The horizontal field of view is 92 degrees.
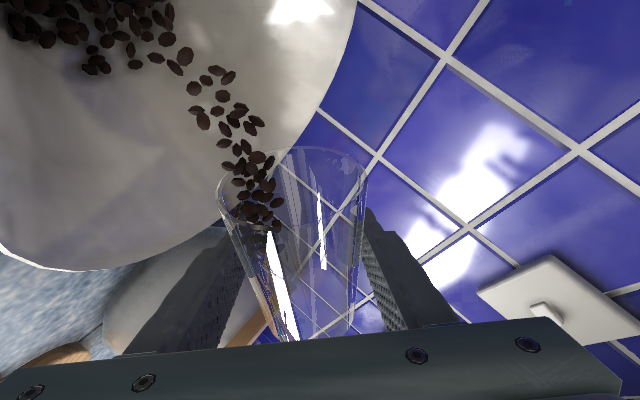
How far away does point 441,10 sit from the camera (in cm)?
20.7

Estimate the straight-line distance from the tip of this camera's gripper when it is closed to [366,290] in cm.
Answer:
27.7

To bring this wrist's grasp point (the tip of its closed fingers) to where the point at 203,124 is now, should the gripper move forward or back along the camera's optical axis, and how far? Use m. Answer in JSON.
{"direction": "back", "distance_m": 0.070}

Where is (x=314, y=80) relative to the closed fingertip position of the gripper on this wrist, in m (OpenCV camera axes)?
(0.007, -0.102, 0.009)

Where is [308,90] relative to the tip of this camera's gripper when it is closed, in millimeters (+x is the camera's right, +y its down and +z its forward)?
(3, -97, 15)

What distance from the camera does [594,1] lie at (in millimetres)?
165

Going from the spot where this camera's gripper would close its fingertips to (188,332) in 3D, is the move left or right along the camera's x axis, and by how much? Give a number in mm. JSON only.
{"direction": "left", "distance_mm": 31}

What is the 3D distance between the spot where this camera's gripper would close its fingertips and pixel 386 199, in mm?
148

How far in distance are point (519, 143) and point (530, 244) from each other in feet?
0.306

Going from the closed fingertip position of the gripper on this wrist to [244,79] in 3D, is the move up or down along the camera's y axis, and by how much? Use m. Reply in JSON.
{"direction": "up", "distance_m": 0.106}

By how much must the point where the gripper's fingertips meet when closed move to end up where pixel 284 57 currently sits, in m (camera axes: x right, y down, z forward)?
(-0.013, -0.116, 0.005)

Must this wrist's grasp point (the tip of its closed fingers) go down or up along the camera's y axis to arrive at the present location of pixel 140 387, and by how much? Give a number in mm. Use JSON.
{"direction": "down", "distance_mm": 20}

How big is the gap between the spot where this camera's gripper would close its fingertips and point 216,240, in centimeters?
27.5

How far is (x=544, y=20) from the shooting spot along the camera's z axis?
18.0cm

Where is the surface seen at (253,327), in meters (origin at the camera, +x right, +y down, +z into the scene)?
(-0.080, 0.154, 0.376)

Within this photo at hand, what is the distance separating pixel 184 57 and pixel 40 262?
9.8 centimetres

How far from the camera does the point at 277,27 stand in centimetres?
19.9

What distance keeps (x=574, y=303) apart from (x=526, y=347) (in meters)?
0.256

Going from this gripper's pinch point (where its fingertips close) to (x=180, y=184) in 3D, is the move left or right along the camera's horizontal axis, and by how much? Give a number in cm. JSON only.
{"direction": "left", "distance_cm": 8.4}

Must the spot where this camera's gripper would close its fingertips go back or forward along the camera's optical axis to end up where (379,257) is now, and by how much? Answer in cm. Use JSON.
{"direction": "back", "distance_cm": 7.2}
